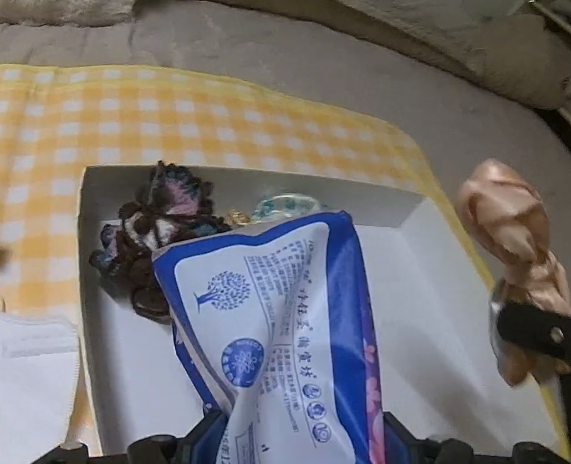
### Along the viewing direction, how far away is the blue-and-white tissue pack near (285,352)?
~12.9 centimeters

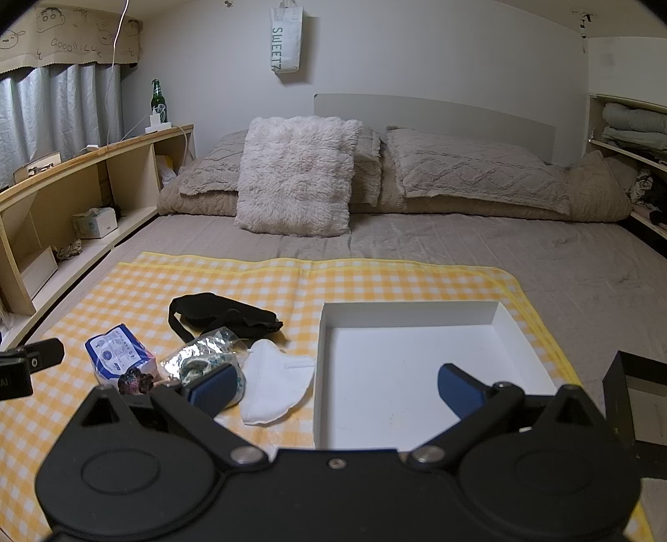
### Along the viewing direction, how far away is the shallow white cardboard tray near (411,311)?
~51.6 centimeters

